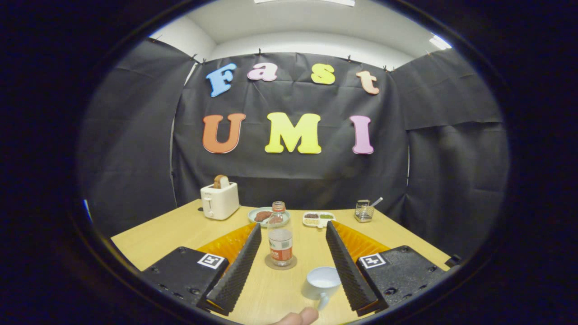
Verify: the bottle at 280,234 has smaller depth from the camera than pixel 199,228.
Yep.
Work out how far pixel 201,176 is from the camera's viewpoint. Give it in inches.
34.1in.
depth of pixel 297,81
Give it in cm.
90.4cm.
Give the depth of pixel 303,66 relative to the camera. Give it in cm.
89.8cm.
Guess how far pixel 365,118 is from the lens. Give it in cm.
88.9cm.
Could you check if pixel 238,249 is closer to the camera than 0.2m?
Yep.
